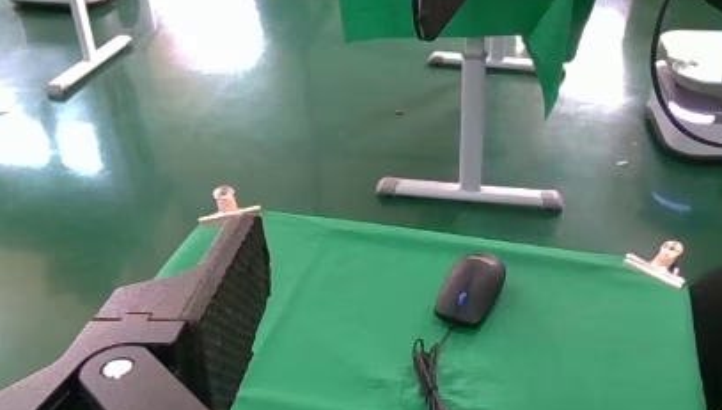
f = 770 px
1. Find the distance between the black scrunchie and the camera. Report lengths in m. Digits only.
Black scrunchie not visible
2. Say how far the mouse located at column 470, row 290 is from the surface at column 180, row 157. Report lengths in m. Digits only.
1.59
